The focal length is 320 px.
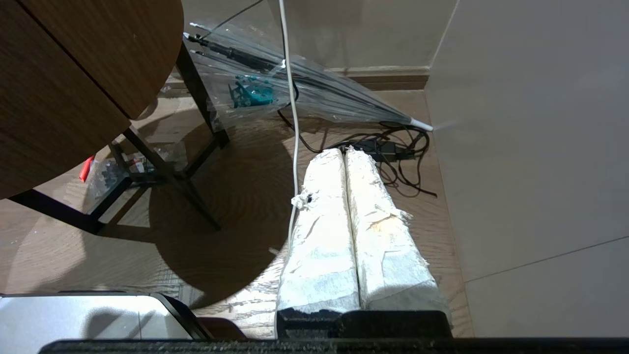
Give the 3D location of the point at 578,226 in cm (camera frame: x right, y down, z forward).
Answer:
(29.4, 5.2, 34.9)

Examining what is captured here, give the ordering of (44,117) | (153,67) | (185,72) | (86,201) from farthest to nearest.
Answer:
(86,201) → (185,72) → (153,67) → (44,117)

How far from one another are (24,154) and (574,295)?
0.570 meters

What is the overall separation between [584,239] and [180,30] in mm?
512

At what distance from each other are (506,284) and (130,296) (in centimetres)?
54.8

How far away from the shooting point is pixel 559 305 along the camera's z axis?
15.04 inches

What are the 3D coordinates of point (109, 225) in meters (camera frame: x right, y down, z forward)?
(-0.471, 0.104, 0.720)

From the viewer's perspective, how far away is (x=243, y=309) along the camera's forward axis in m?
0.640

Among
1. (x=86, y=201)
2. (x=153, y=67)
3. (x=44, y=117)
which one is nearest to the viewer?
(x=44, y=117)

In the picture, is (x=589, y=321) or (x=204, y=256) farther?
(x=204, y=256)

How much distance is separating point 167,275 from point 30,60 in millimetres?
547

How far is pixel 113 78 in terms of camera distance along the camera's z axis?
0.928ft

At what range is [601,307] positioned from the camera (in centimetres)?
32.5

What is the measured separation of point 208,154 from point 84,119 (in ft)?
1.611

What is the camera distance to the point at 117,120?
305mm

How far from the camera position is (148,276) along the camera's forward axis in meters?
0.674

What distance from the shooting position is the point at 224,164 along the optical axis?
0.772 metres

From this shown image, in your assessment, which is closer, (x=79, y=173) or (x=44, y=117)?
(x=44, y=117)

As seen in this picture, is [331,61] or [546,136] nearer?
[546,136]

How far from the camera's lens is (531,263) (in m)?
0.431

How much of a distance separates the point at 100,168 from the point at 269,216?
43.5cm

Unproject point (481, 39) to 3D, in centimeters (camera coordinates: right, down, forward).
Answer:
(28.6, -24.3, 54.0)

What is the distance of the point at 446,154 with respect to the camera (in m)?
0.701
